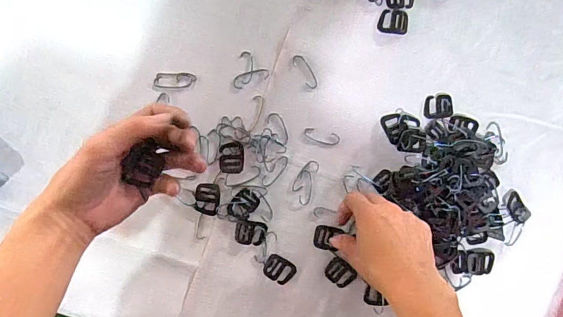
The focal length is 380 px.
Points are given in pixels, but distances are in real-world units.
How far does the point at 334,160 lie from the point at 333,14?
156mm

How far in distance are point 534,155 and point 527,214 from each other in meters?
0.069

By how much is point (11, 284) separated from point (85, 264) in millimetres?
151

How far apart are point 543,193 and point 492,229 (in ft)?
0.261

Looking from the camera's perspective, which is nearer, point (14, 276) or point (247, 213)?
point (14, 276)

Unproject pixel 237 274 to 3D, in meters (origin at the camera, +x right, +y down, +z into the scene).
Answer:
(-0.047, 0.123, 0.410)

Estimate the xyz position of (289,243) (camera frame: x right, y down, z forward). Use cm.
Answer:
(0.8, 9.2, 41.6)

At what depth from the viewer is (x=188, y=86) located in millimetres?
402

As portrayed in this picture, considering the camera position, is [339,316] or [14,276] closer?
[14,276]

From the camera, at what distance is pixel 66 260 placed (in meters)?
0.280

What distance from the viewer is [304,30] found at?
0.409 meters

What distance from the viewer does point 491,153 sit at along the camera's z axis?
425mm

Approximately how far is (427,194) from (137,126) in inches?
11.78

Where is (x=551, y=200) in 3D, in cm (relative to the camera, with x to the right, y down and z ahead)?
(31.3, 4.8, 44.6)

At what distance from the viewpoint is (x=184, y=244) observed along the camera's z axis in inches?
16.01

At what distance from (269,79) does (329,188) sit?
133 mm

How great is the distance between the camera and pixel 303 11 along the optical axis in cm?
40.9

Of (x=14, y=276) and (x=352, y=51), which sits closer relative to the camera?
(x=14, y=276)

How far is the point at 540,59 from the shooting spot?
0.437 m

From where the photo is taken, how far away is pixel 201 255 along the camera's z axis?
16.08 inches

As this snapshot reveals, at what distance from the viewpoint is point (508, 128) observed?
436mm
